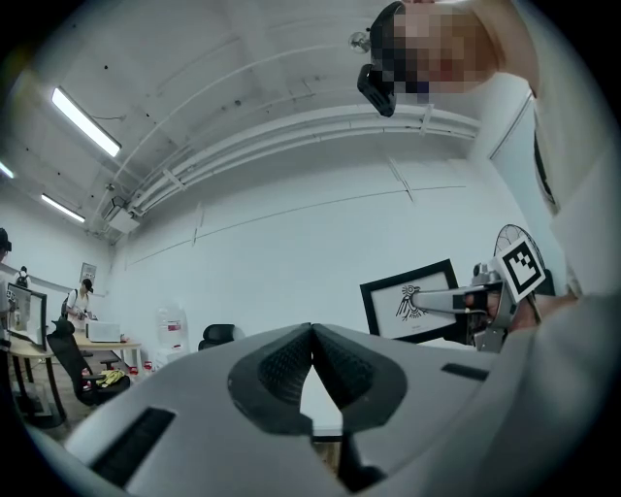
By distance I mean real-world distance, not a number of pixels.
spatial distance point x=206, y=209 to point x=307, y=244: 1.54 m
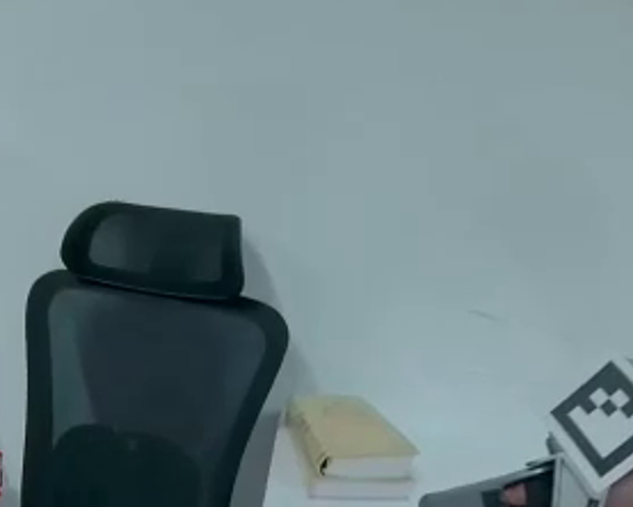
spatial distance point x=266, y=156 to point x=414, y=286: 0.41 m
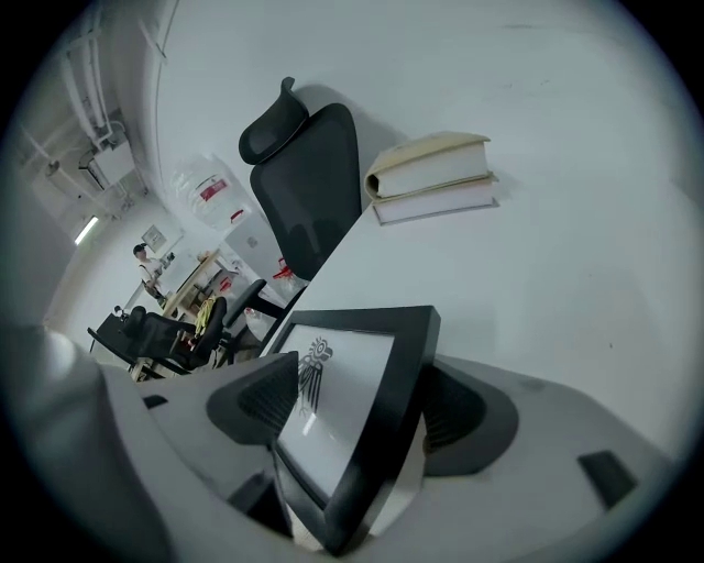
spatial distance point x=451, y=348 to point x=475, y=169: 0.20 m
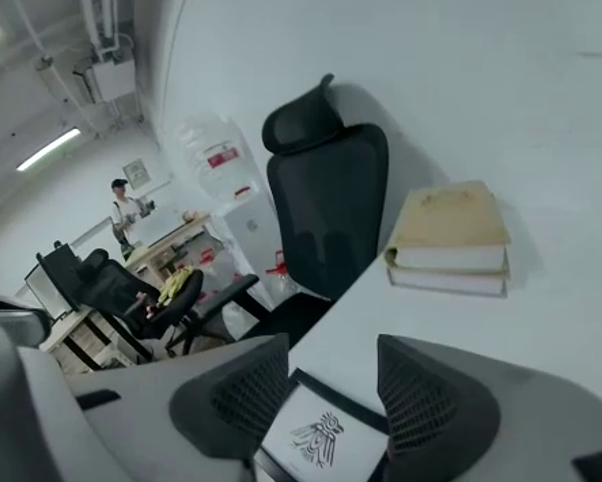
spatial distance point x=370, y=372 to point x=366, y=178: 0.41 m
